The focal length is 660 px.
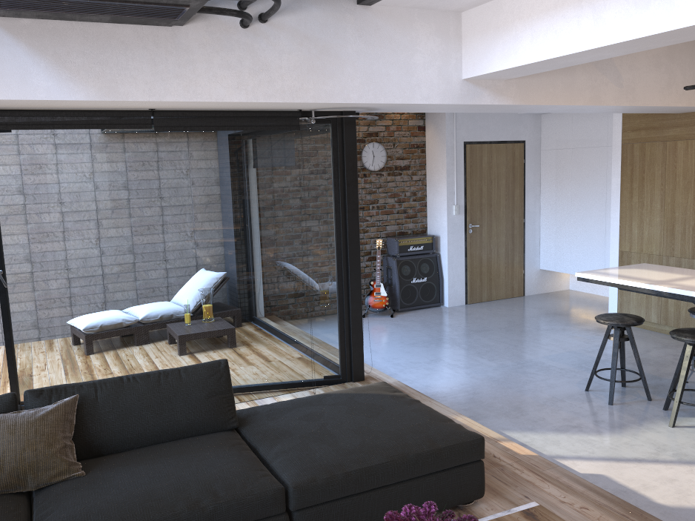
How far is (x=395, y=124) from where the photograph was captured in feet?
27.8

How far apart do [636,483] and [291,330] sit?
252 cm

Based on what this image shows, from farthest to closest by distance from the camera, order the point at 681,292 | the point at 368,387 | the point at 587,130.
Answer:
1. the point at 587,130
2. the point at 681,292
3. the point at 368,387

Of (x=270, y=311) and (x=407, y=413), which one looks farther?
(x=270, y=311)

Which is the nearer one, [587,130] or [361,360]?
[361,360]

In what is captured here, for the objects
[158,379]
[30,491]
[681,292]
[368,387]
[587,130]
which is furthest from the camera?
[587,130]

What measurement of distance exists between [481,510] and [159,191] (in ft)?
9.98

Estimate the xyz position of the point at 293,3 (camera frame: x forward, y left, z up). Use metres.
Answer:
(4.01, 0.33, 1.56)

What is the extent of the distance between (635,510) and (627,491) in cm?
41

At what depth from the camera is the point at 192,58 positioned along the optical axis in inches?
149

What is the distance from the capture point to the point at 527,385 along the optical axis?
5.45 meters

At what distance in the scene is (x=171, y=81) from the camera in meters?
3.75

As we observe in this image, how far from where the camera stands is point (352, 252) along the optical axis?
194 inches

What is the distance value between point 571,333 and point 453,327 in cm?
127

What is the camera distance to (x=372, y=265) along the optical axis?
8.56 m

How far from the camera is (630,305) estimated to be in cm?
721

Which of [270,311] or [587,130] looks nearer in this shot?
[270,311]

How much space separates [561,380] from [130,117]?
13.0 feet

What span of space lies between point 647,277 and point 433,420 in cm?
277

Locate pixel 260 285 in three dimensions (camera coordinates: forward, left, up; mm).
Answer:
(4898, 650, -188)

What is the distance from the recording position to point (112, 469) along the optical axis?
2840 millimetres

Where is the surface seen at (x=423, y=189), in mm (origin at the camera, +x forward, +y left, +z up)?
(8782, -1012, 948)

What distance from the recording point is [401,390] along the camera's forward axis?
5.15 meters
